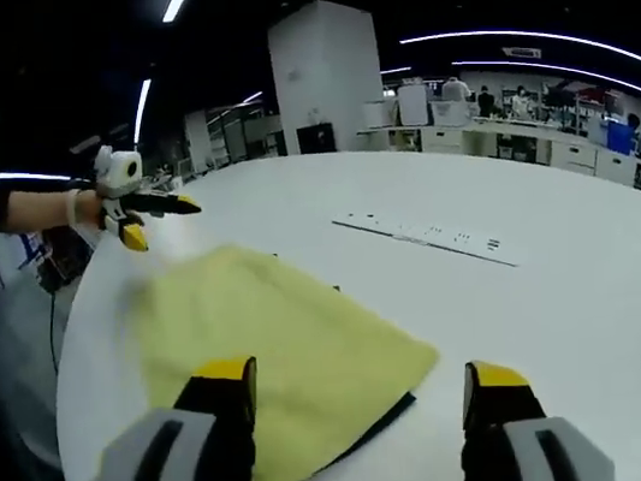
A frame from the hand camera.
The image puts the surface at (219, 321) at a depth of 9.4 in.
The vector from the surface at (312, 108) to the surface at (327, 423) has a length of 118.6 in.
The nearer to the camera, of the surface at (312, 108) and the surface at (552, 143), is the surface at (552, 143).
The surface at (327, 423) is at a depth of 4.9 in.
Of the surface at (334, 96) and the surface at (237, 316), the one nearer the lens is the surface at (237, 316).
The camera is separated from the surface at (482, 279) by 8.6 in.
